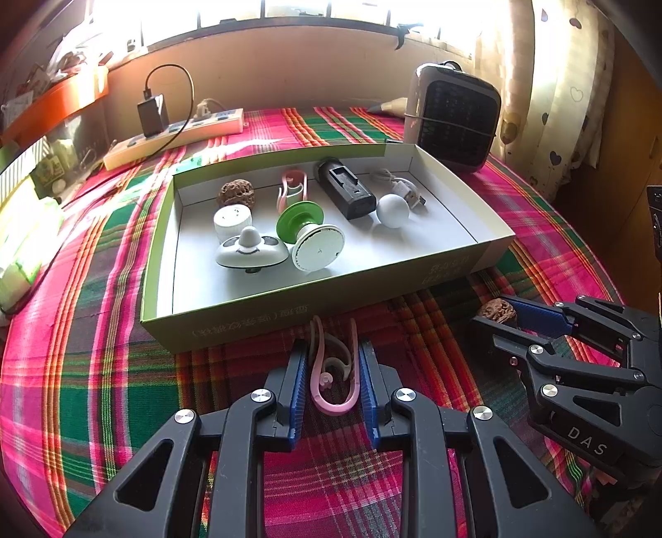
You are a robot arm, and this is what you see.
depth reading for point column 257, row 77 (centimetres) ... 40.0
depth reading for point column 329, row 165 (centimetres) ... 20.7
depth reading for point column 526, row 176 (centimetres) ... 64.9
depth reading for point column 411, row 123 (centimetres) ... 24.7
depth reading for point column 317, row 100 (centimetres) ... 47.2
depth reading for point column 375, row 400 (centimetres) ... 7.6
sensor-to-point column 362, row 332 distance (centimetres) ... 13.9
